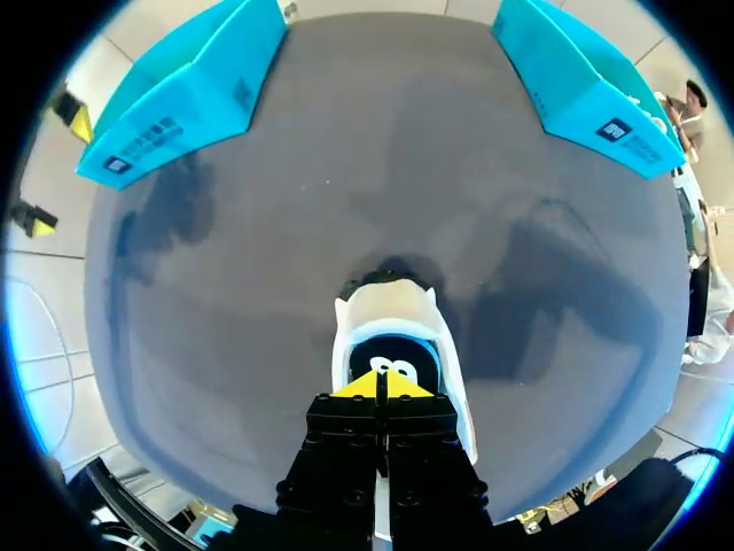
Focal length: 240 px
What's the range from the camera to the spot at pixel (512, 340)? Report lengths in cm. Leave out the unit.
23.2

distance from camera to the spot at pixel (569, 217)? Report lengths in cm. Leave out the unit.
23.5

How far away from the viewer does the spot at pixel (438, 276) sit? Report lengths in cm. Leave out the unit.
23.2

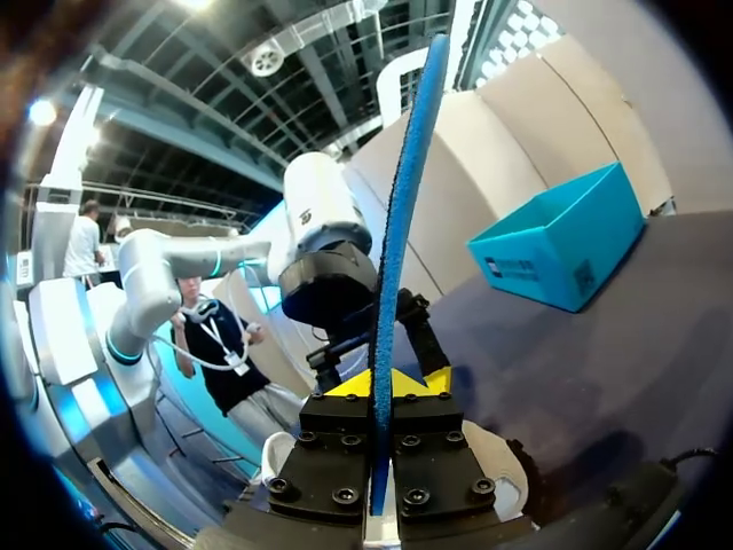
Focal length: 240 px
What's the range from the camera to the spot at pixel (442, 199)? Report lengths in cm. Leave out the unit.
162.5

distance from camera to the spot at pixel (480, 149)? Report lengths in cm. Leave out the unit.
147.7

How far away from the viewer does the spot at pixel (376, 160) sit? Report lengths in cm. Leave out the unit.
174.8

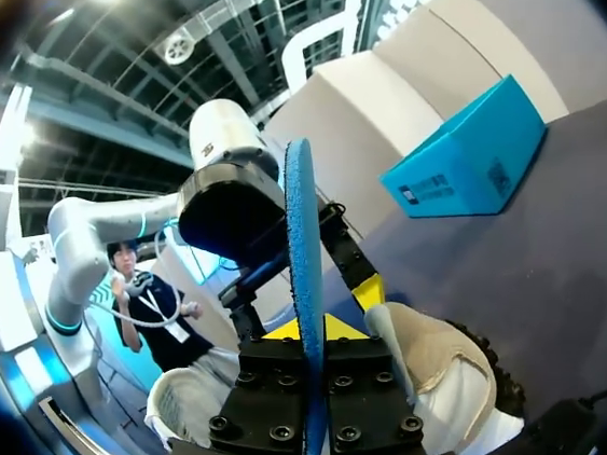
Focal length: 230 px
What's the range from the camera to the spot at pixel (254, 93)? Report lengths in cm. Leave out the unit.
539.9

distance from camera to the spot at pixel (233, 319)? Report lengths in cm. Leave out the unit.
18.2

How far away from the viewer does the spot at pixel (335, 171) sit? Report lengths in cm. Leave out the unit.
176.5

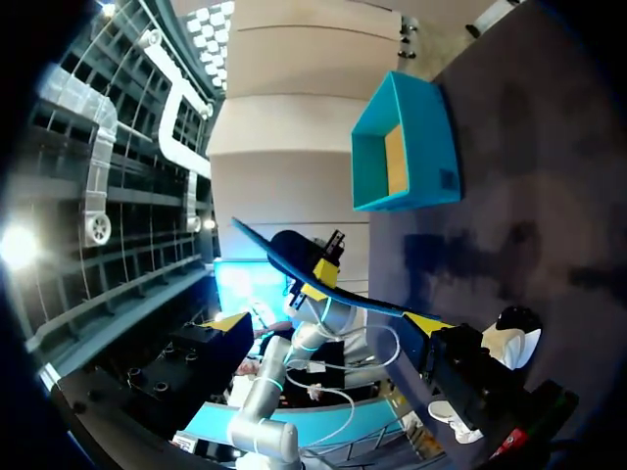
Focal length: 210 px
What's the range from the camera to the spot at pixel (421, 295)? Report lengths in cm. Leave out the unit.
52.4

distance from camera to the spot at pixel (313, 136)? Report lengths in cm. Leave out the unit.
155.1

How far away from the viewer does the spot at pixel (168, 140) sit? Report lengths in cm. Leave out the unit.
334.7

